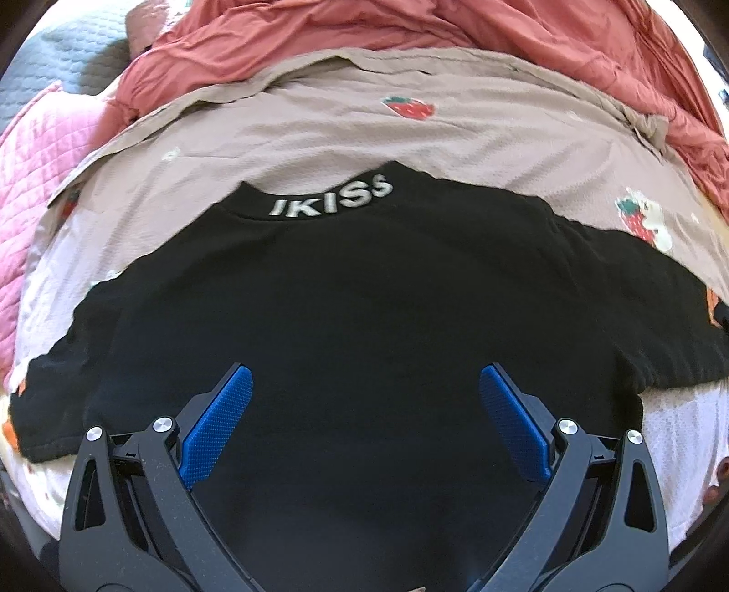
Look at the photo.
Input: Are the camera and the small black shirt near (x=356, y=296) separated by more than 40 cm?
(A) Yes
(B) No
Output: (B)
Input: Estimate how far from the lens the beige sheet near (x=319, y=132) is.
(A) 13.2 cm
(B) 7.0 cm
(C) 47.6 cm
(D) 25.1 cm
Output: (D)
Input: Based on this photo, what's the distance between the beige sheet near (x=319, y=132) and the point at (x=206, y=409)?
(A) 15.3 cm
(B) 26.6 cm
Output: (B)
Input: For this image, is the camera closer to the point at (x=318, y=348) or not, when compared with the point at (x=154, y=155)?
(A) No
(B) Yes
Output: (B)
